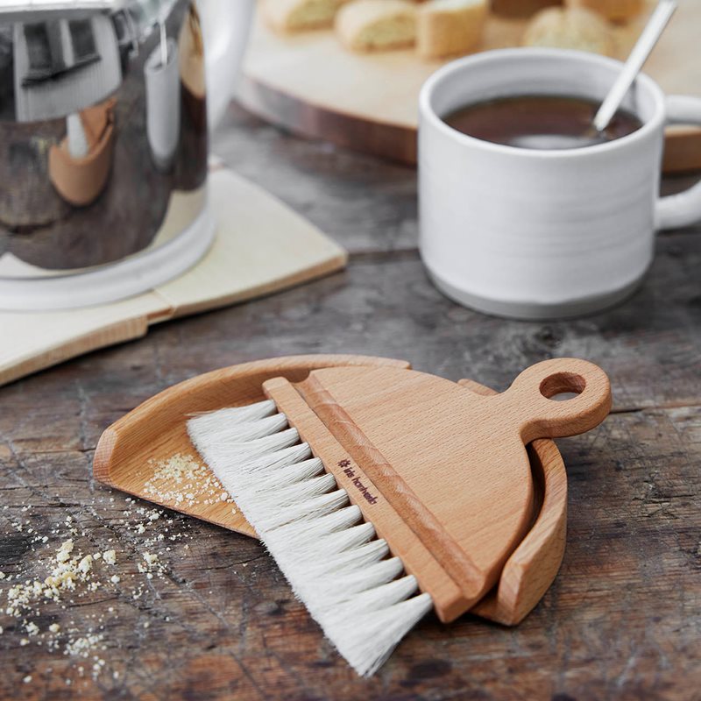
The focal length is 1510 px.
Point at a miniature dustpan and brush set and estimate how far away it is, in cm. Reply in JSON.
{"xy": [378, 482], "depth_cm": 45.2}
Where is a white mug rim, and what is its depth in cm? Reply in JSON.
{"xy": [536, 152], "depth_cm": 51.6}
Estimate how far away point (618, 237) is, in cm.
54.1
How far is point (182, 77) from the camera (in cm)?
54.5
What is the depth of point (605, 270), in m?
0.549
